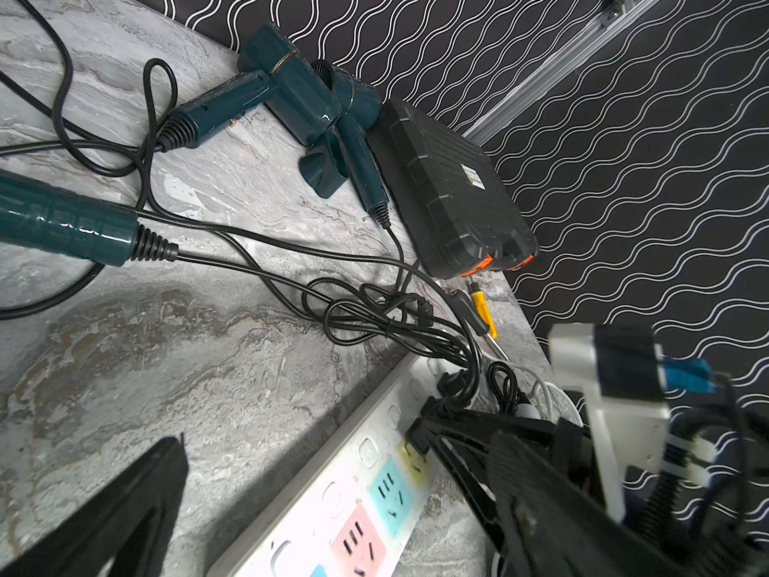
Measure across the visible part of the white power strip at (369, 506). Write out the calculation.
True span ≈ 8.6 cm
Opposite edges: (314, 455), (407, 541)
Span in the image = sqrt((407 - 314)^2 + (541 - 455)^2) = 127 px
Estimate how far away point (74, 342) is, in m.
0.177
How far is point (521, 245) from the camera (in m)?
0.590
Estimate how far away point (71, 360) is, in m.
0.172
